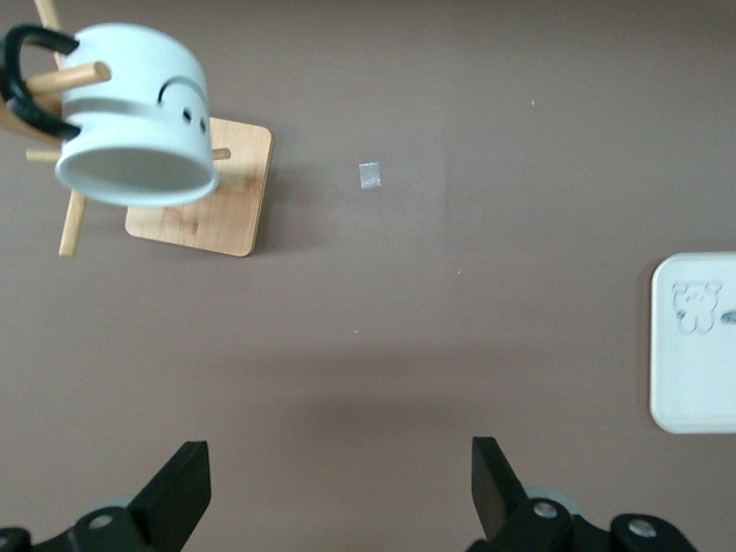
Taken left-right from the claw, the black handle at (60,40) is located 16.8 centimeters to the left.
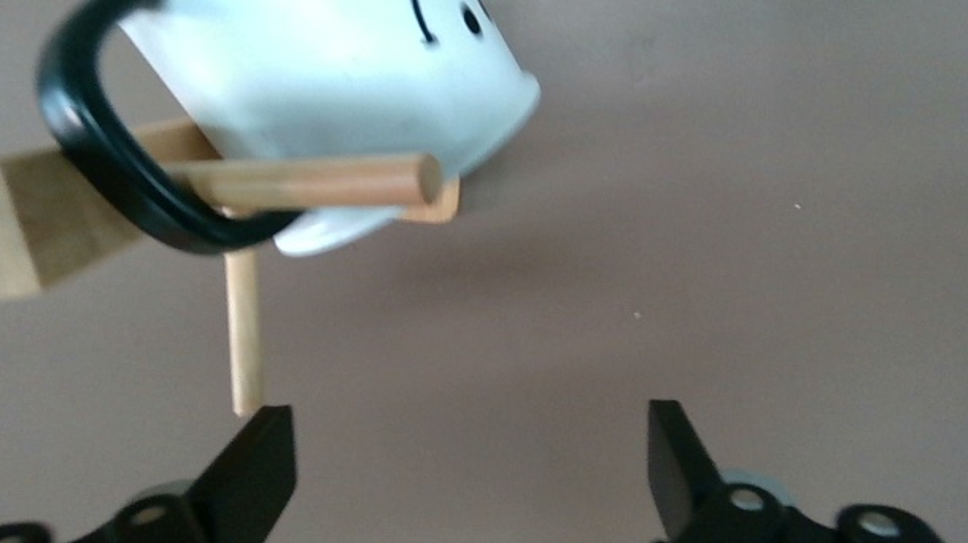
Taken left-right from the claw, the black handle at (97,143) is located 6.6 centimeters to the left.
